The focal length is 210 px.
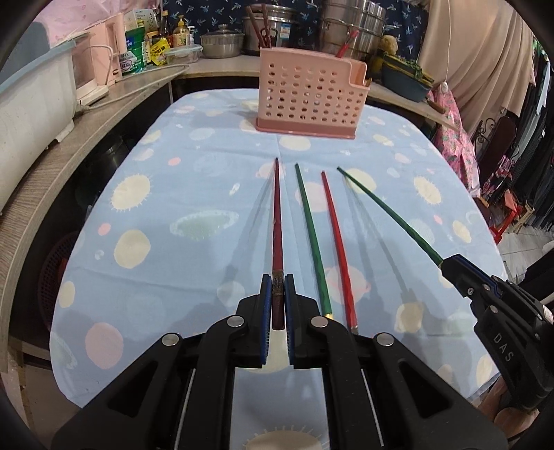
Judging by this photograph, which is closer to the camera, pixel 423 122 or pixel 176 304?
pixel 176 304

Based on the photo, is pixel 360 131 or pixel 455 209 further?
pixel 360 131

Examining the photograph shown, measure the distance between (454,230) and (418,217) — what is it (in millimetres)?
78

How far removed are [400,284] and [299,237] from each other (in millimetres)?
123

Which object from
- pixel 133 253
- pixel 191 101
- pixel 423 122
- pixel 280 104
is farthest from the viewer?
pixel 423 122

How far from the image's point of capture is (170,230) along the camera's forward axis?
0.686 feet

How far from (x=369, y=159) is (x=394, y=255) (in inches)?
7.18

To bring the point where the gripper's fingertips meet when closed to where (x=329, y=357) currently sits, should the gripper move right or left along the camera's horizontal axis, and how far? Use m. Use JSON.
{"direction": "right", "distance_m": 0.016}

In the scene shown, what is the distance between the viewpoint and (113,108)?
0.896 feet

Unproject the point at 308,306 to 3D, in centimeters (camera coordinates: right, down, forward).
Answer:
(1.4, 3.7, 9.0)

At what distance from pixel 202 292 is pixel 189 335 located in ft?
0.14

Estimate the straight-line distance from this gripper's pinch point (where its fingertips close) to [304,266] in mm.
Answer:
75

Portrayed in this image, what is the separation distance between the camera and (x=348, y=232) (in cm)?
23.0

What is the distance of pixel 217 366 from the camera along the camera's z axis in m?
0.05

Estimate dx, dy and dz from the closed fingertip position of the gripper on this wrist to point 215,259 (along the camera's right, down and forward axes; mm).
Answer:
(-59, -1, 65)

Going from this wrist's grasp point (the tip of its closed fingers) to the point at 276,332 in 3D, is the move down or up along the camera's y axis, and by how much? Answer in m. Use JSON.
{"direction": "down", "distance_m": 0.055}

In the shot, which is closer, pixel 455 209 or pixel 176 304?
pixel 176 304

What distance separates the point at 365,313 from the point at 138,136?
2.336 feet

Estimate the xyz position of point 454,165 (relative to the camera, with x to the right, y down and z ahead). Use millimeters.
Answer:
(843, -280, 724)

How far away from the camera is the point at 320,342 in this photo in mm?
68

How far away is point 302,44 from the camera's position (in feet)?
2.84

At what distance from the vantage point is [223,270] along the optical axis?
19.0 centimetres

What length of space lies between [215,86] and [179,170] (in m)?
0.47

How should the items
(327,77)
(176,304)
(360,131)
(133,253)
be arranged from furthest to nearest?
1. (360,131)
2. (327,77)
3. (133,253)
4. (176,304)

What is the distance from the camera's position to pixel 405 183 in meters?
0.30

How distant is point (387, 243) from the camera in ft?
0.74

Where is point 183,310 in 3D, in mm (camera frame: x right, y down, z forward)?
(-83, 75, 162)
